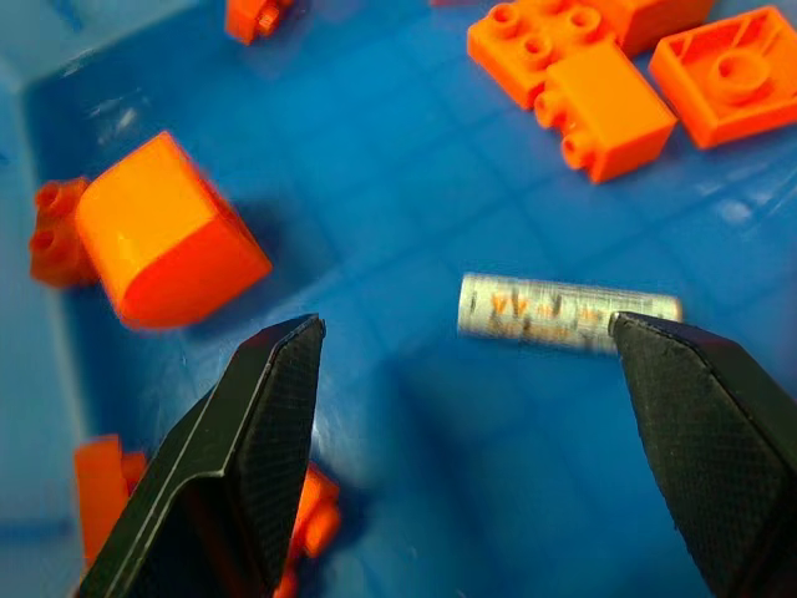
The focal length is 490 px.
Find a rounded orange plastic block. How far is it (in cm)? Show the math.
Position in the image: (163, 238)
Edges: (110, 168), (211, 312)
Size in the image = √((211 - 110)² + (312 - 168)²) = 176 px
Physical size ≈ 4.3 cm
Distance = focal length · physical size / size in the image = 490 · 4.3 / 176 = 12.0 cm
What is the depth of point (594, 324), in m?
0.113
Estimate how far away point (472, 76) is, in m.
0.158
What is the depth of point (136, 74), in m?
0.180
